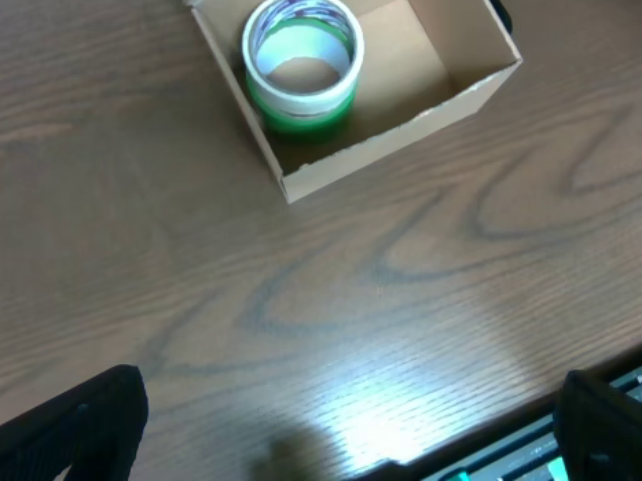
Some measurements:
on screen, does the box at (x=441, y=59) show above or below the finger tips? In the 2D image, the box at (x=441, y=59) is above the finger tips.
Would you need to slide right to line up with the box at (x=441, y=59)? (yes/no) yes
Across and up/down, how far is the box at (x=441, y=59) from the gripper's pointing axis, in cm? Go 8.6 cm right and 3.6 cm up.
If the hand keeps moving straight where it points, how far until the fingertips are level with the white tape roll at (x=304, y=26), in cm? Roughly 32.5 cm.
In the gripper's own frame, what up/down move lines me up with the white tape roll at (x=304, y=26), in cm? You'd move 6.5 cm up.
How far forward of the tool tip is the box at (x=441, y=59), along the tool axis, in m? That'd be 0.371 m.
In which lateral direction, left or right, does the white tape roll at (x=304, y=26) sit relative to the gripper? Left.
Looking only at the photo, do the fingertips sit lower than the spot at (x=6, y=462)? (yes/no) No.
